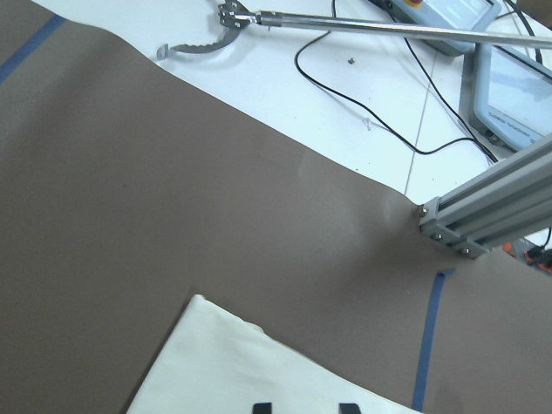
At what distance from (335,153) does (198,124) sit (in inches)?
8.99

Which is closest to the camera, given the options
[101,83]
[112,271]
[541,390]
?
[112,271]

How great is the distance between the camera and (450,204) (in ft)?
1.19

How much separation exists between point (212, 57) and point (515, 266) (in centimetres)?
42.5

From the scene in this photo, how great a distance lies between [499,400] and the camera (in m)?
0.34

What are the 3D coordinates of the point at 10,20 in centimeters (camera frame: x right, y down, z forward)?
(-21.3, -15.0, 32.4)

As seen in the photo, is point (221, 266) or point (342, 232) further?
point (342, 232)

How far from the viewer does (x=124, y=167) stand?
0.31 m

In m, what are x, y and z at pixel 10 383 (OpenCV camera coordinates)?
(-0.154, 0.102, 0.234)

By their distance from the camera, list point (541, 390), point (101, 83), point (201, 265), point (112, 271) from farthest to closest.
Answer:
point (541, 390), point (101, 83), point (201, 265), point (112, 271)

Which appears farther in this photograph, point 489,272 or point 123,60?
point 489,272

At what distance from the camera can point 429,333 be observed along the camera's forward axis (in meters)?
0.34

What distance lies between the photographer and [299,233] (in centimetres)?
33.9

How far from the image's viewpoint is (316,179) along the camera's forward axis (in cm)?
36.7

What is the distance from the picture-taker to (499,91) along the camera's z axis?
66.1 centimetres

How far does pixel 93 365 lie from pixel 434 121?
1.841ft

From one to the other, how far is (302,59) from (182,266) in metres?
0.39

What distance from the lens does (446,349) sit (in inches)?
13.58

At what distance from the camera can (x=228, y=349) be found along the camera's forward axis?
0.28 metres

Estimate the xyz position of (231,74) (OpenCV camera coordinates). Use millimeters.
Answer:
(-57, -169, 517)

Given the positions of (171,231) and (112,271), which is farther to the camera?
(171,231)

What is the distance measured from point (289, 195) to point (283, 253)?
0.05 metres

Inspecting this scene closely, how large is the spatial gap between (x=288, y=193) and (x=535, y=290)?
0.908 ft
